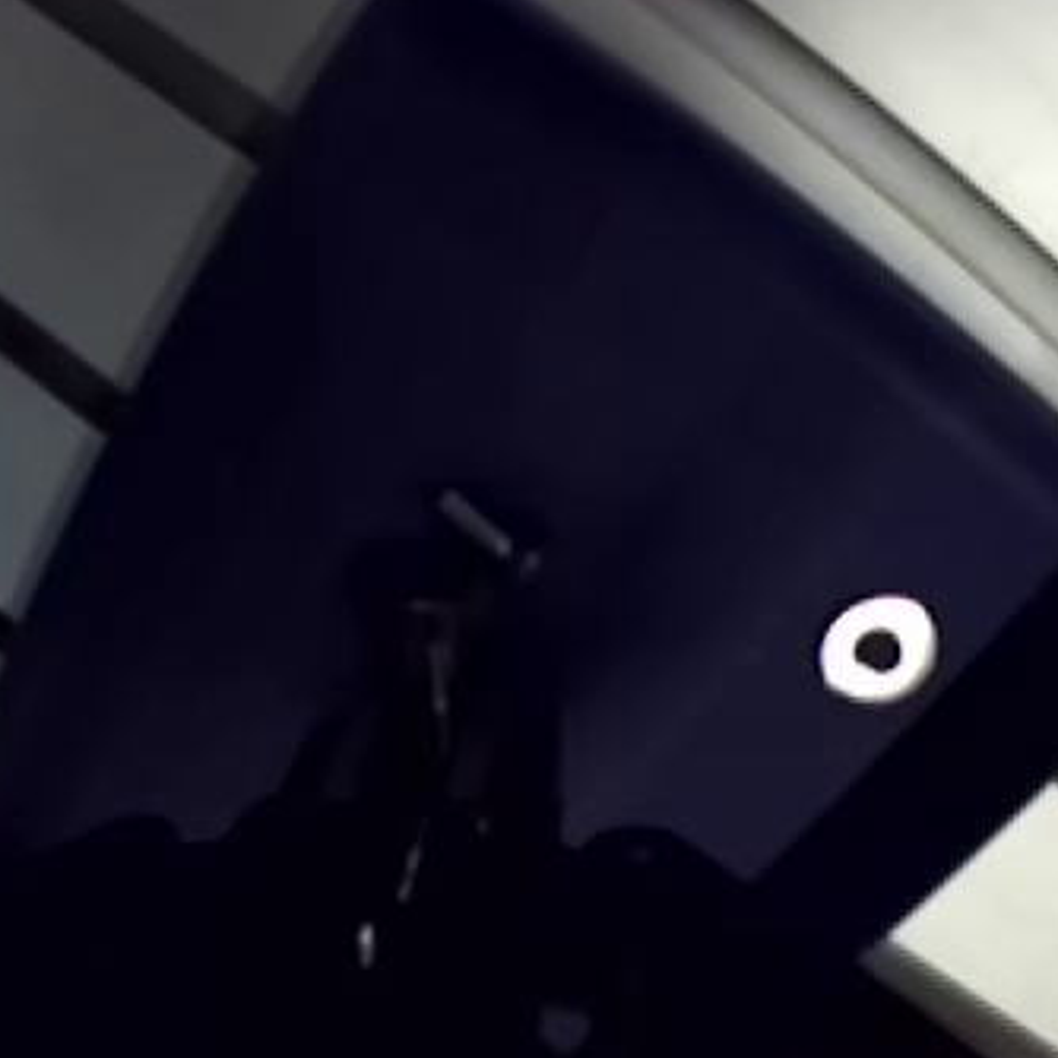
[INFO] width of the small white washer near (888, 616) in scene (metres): 0.017
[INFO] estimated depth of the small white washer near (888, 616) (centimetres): 17.4
